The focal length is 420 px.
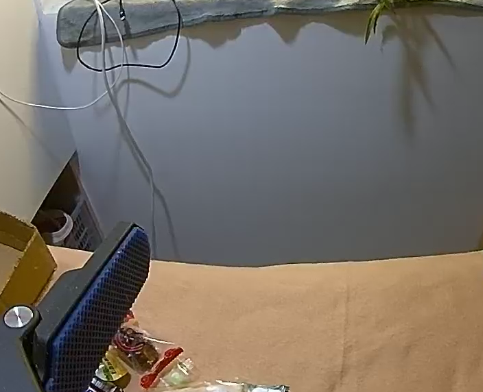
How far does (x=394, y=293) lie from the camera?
416 millimetres

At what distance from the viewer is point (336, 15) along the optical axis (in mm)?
626

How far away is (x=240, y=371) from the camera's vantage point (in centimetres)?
37.4

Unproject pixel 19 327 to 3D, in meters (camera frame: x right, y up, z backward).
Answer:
(-0.046, -0.029, -0.076)

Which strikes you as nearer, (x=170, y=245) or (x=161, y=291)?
(x=161, y=291)

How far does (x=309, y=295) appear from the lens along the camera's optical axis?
16.88 inches

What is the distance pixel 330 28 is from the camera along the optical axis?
0.641 meters

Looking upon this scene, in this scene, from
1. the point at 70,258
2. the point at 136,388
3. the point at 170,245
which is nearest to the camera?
the point at 136,388

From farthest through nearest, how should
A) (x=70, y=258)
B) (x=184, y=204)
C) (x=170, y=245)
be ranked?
(x=170, y=245), (x=184, y=204), (x=70, y=258)

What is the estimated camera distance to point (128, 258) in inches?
4.24

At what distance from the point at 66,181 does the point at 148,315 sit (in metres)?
0.602

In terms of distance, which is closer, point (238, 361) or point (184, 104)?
point (238, 361)

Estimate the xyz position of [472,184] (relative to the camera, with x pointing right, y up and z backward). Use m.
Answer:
(0.485, 0.010, -0.811)

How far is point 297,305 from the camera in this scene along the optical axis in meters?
0.422

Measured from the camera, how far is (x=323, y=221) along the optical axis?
0.922 metres

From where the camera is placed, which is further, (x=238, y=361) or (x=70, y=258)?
(x=70, y=258)

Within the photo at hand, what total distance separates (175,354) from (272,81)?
501 millimetres

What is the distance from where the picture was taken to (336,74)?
0.696m

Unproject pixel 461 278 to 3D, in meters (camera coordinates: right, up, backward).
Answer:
(0.231, -0.099, -0.411)

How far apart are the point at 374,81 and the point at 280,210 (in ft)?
1.158

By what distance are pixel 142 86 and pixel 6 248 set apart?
406 mm

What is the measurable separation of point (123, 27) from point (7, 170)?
32.7 centimetres

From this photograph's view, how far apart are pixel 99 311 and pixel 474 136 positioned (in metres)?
0.812
